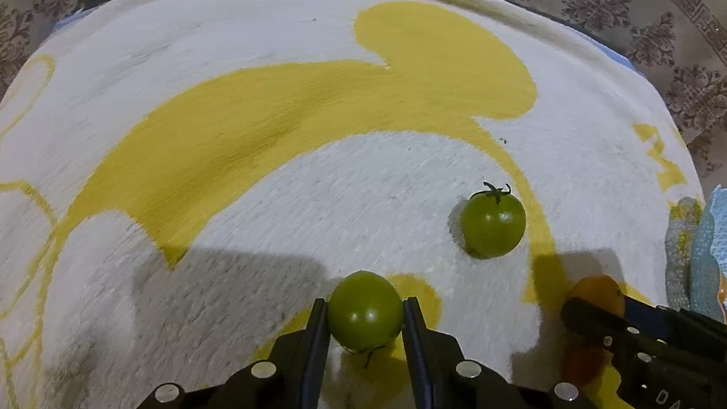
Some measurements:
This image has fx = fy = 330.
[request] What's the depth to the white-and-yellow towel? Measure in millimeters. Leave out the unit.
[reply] 161
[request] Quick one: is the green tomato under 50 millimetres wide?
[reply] Yes.
